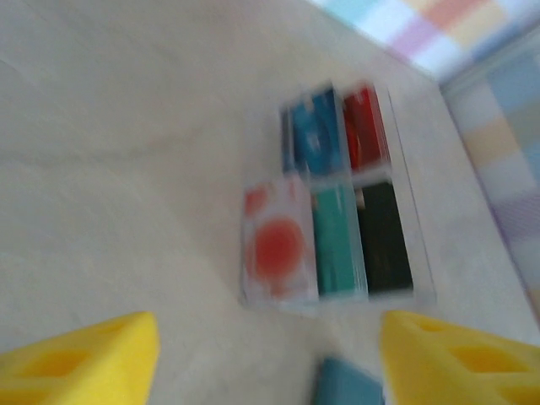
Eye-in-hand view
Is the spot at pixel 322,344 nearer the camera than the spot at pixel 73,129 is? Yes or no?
no
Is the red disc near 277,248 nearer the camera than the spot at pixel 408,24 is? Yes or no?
yes
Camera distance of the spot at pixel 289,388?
24.7 cm
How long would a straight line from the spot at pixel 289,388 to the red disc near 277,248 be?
10.6 cm
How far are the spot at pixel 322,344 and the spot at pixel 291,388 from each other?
4.8 cm
